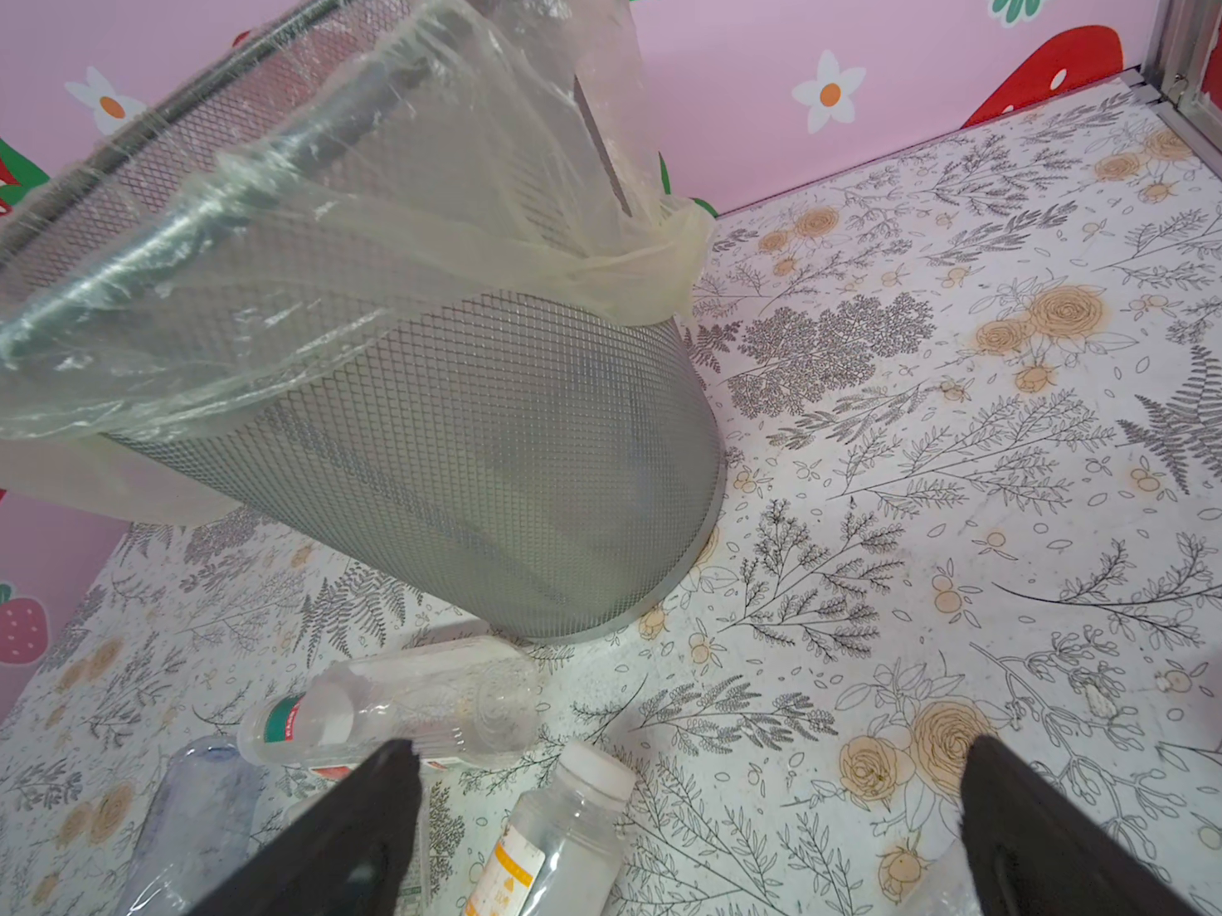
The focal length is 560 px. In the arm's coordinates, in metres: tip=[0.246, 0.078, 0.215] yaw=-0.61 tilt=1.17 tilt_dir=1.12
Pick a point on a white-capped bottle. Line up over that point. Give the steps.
White-capped bottle: at (531, 911)
Spot straight below the gripper: (857, 878)
Error right in the picture: about -0.135 m
Error up in the picture: about -0.011 m
Picture right, in the arm's axes = (cos(yaw), sin(yaw)) = (cos(-0.61), sin(-0.61)) = (0.820, -0.573)
Picture up, in the arm's axes = (-sin(yaw), cos(yaw)) = (0.573, 0.820)
Move = error right * picture right + error up * picture up = -0.135 * (0.820, -0.573) + (-0.011) * (0.573, 0.820) = (-0.117, 0.068) m
Goal = tip + move = (0.246, 0.078) + (-0.117, 0.068) = (0.129, 0.146) m
Distance to move = sqrt((-0.117)^2 + 0.068^2) = 0.135 m
Lined up before the move (within 0.02 m)? 0.135 >= 0.02, so no
